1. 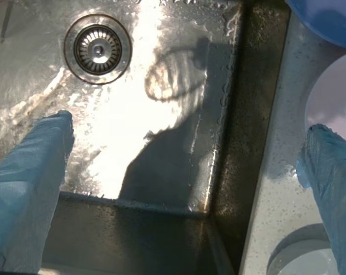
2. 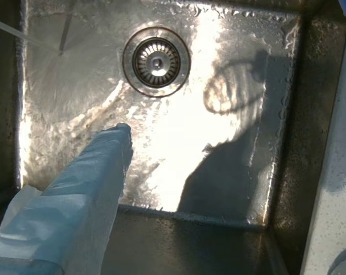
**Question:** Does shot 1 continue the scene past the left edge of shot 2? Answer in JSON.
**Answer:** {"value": "no"}

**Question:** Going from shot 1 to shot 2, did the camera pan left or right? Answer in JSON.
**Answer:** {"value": "left"}

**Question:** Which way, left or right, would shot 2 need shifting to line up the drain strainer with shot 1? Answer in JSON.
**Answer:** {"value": "left"}

